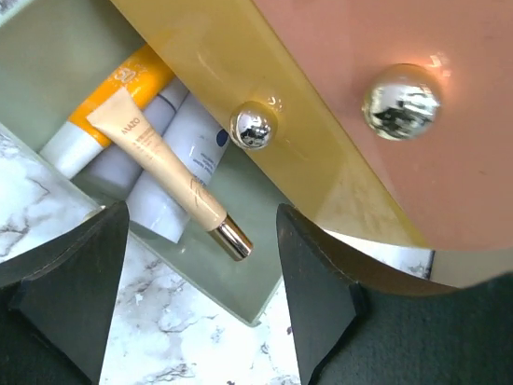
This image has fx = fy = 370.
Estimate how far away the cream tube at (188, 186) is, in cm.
22.6
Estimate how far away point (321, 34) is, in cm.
10.8
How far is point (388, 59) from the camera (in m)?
0.103
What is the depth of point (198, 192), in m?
0.221
